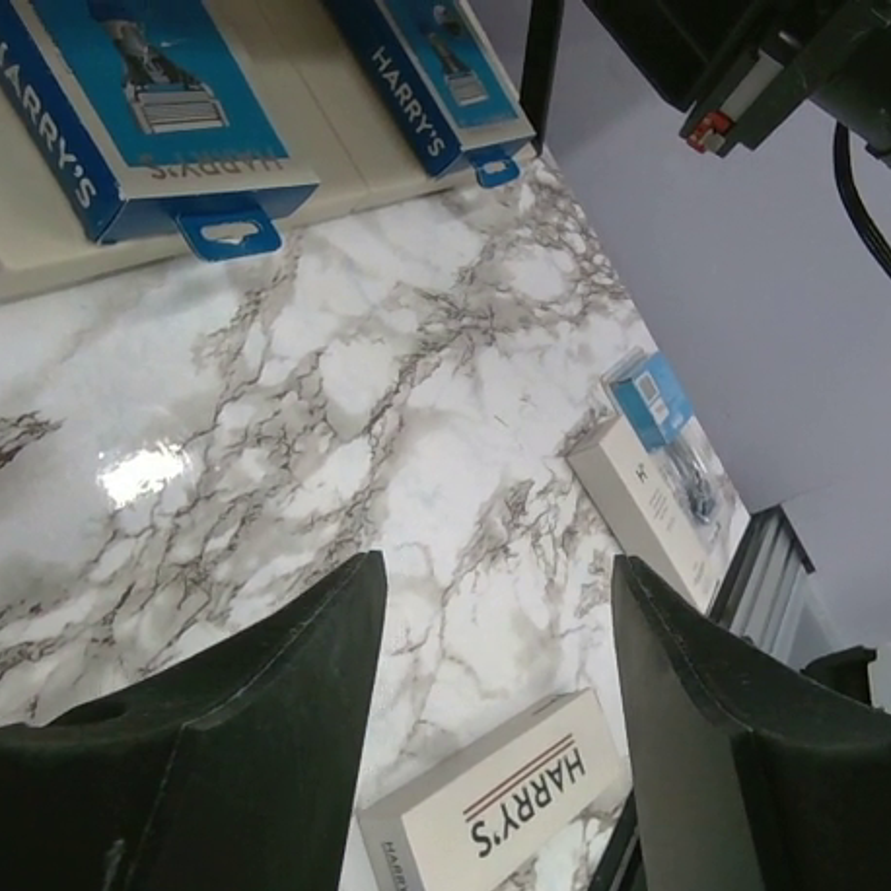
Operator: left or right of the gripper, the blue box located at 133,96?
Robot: That's left.
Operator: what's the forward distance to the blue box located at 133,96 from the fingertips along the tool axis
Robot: 9.8 in from the fingertips.
